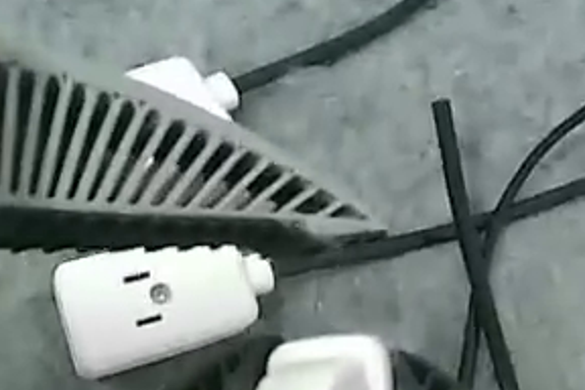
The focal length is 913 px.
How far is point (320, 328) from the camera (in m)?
0.269
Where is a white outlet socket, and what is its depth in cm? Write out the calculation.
Location: (149, 311)
Opposite edges: (61, 325), (273, 272)
Apparent size = √((273 − 61)² + (325 − 272)²) = 219 px
Physical size ≈ 5.7 cm
Distance from the camera = focal length × physical size ÷ apparent size = 913 × 5.7 ÷ 219 = 23.8 cm
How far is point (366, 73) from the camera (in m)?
0.295
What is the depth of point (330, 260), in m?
0.272
